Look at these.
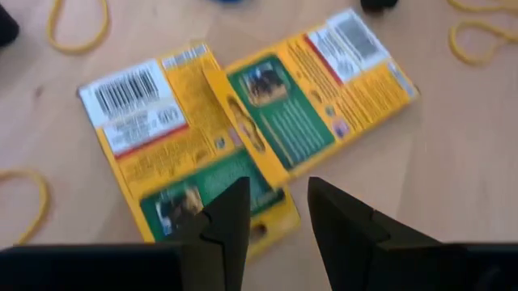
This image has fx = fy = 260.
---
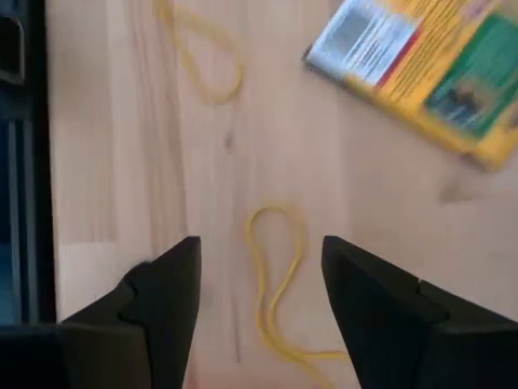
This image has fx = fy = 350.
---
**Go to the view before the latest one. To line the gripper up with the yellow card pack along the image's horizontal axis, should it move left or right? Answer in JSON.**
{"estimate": "left"}

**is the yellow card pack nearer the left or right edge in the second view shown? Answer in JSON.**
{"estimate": "right"}

